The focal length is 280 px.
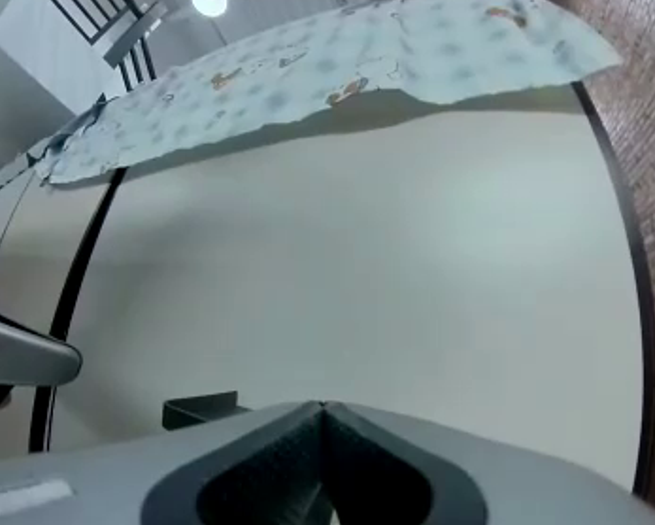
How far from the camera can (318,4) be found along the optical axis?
103.70 inches

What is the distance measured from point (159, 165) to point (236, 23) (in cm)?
357.2

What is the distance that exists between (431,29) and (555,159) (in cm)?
31.6

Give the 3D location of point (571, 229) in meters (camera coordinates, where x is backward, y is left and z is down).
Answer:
(-0.219, -0.229, -0.030)

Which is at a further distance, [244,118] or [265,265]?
[244,118]

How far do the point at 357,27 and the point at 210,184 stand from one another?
39.6 centimetres

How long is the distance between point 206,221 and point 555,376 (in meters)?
0.435

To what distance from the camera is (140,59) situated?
2.079m

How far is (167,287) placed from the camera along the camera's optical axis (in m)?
0.365

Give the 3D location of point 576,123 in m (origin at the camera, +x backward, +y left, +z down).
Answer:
(-0.250, -0.293, -0.162)

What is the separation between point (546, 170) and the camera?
246 mm

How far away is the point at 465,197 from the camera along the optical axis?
269 mm

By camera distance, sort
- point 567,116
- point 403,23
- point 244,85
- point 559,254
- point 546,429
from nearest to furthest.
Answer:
point 546,429, point 559,254, point 567,116, point 403,23, point 244,85

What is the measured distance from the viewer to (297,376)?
10.25 inches

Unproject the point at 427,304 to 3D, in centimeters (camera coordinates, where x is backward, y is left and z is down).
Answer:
(-24.5, -8.9, 3.8)

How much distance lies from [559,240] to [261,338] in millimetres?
308

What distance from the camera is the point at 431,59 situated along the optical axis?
0.348 metres

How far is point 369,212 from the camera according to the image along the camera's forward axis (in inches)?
11.83

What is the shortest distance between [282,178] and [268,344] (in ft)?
0.693

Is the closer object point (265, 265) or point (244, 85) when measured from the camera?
point (265, 265)

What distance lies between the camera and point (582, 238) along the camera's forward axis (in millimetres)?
212

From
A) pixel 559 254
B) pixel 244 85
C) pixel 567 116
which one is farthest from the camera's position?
pixel 244 85

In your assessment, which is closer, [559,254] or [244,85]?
[559,254]
